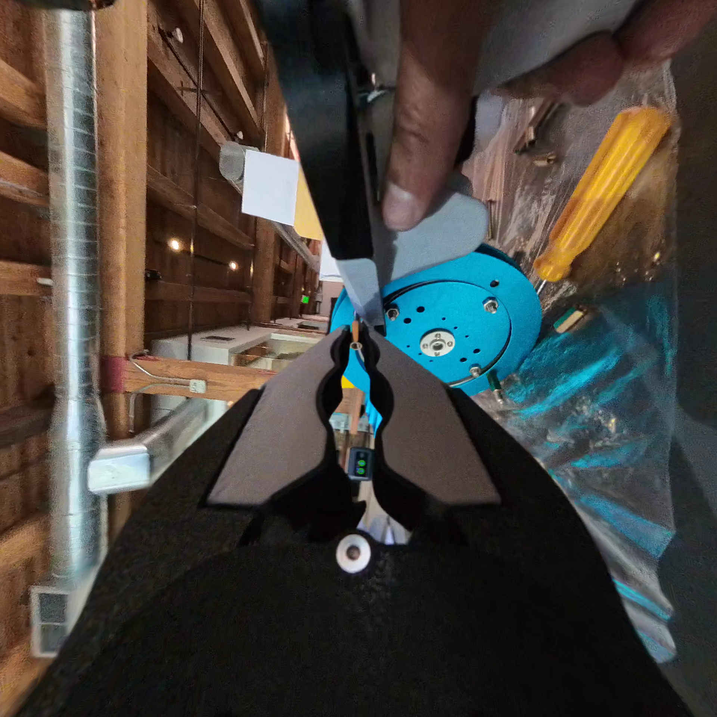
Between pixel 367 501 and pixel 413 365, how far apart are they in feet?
2.19

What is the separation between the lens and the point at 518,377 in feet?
0.63

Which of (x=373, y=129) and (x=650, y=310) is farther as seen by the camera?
(x=650, y=310)

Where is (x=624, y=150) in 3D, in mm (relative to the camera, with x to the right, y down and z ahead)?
(105, -82, 118)

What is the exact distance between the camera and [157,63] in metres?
3.06

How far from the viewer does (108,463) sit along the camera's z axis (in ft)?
8.34

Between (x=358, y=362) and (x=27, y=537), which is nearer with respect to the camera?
(x=358, y=362)

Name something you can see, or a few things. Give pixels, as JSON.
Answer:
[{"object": "brass screw", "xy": [356, 329]}]

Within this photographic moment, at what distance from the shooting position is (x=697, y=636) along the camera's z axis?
3.54 inches

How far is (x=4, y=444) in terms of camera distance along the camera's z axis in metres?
2.11

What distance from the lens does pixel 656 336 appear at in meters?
0.11

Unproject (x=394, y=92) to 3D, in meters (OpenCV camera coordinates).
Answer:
(0.010, -0.070, 0.079)

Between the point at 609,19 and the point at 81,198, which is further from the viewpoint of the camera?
the point at 81,198

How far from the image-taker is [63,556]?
95.99 inches

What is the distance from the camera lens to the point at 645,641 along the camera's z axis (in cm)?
10.3

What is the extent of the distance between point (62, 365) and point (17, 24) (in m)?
2.36

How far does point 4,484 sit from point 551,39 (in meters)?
3.90

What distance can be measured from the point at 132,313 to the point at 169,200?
1822 mm
